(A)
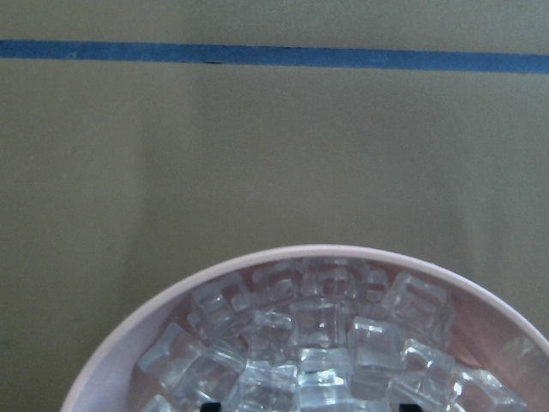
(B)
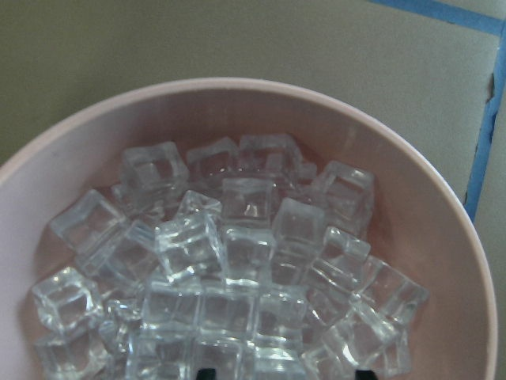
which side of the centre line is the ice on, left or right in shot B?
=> left
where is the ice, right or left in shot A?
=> right
